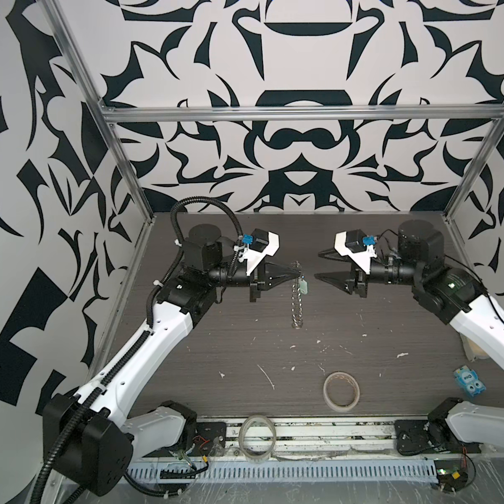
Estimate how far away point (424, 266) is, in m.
0.52
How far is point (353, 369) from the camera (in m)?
0.87
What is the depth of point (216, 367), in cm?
87.4
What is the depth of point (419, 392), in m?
0.83
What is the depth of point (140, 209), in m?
1.21
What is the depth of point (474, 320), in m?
0.47
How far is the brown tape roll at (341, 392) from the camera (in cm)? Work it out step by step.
True size ≈ 10.0 cm
Opposite edges: (322, 392), (360, 392)
Apparent size = 360 − 322 = 38 px
Focal length ≈ 320 px
Distance from the camera = focal length × true size / apparent size = 320 × 10.0 / 38 = 84.2 cm
